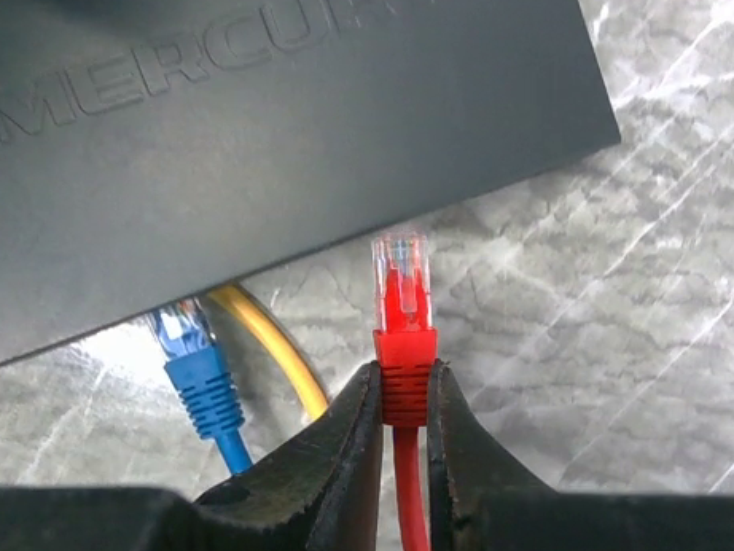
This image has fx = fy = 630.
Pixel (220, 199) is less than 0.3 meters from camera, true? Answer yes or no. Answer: yes
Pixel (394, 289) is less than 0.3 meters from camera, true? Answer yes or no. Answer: yes
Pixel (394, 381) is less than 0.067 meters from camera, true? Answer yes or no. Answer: no
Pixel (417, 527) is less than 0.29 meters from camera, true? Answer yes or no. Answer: yes
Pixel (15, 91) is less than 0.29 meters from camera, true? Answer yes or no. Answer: yes
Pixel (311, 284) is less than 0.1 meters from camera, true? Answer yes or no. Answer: no
